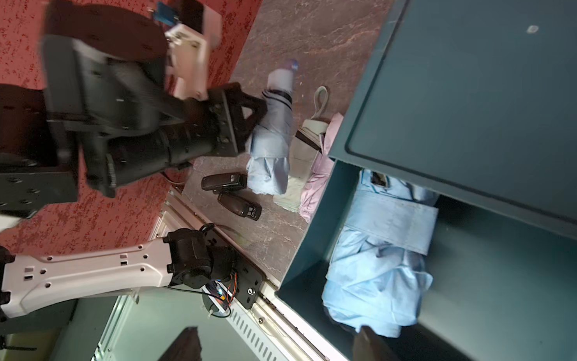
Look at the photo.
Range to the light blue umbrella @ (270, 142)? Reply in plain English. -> Looks like 0.336 m.
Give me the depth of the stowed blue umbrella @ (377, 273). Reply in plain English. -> The camera is 0.191 m from the stowed blue umbrella @ (377, 273).
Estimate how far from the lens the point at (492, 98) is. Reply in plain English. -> Looks like 0.167 m.
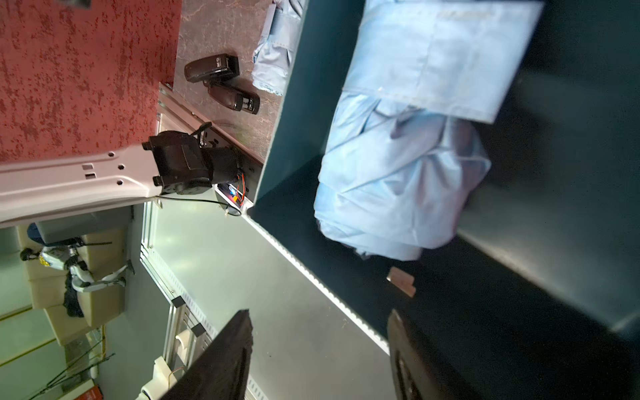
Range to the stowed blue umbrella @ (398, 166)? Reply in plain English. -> Looks like 0.090 m.
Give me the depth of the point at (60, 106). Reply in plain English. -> The camera is 0.445 m from the point at (60, 106).
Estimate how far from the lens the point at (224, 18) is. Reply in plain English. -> Looks like 0.407 m.
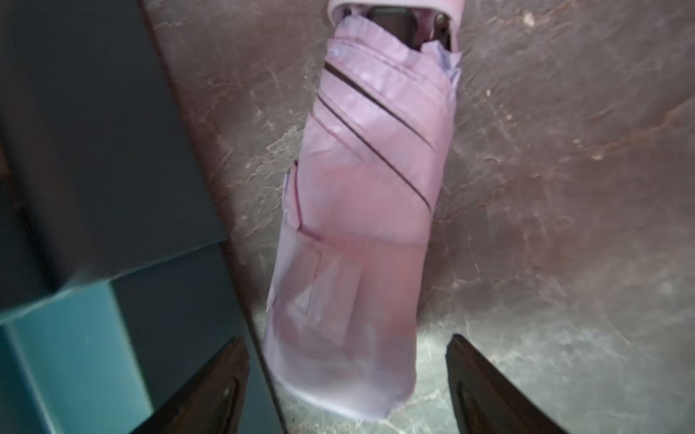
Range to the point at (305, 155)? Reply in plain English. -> Looks like 0.103 m.
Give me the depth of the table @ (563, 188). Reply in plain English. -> The camera is 0.111 m from the table @ (563, 188).
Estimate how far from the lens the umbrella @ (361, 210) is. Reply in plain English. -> Looks like 0.093 m.
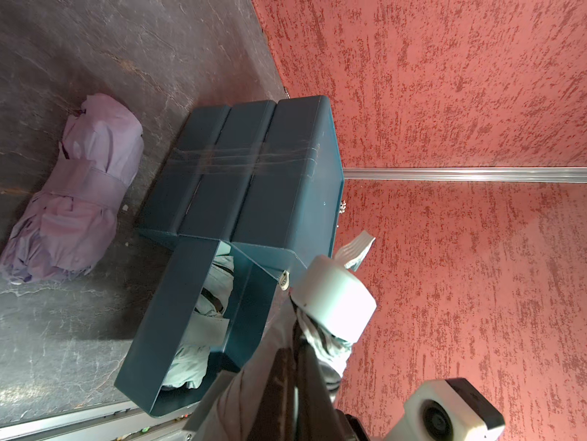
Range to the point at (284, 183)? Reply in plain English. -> Looks like 0.270 m.
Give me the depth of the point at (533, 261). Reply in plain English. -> The camera is 0.743 m from the point at (533, 261).
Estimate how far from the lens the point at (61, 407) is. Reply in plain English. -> Looks like 0.264 m.
